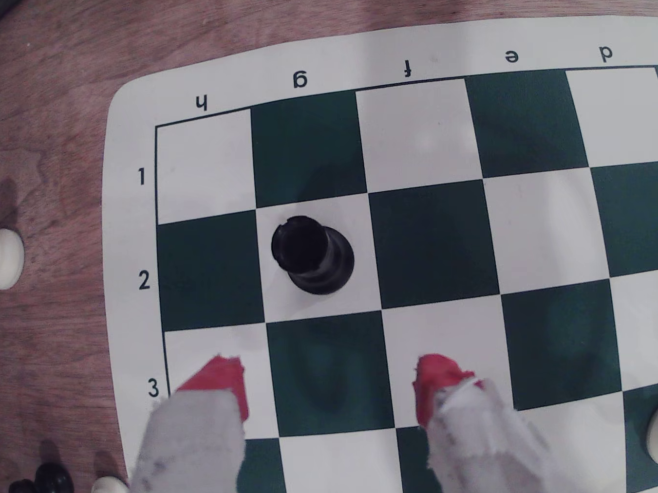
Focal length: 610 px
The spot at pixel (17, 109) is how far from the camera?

8.9 in, roughly.

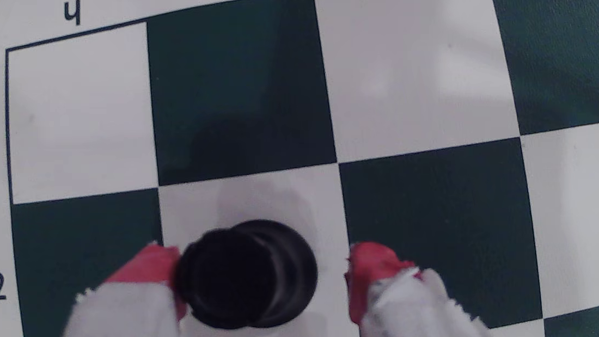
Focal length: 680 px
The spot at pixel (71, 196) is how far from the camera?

5.5 in, roughly.

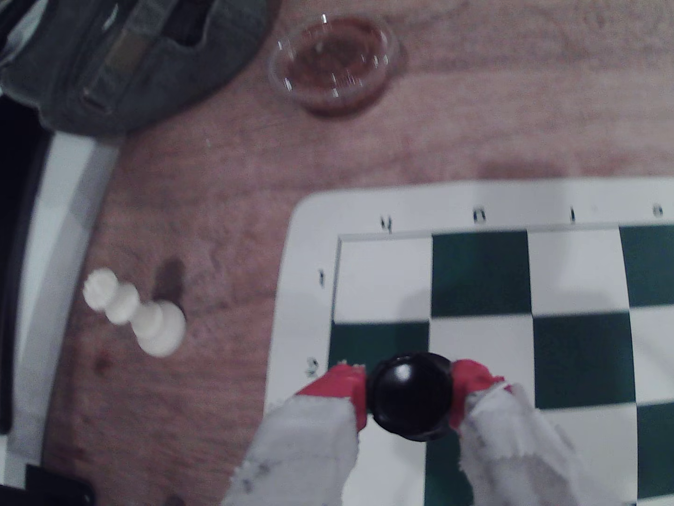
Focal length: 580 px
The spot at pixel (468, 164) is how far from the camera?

9.1 in, roughly.

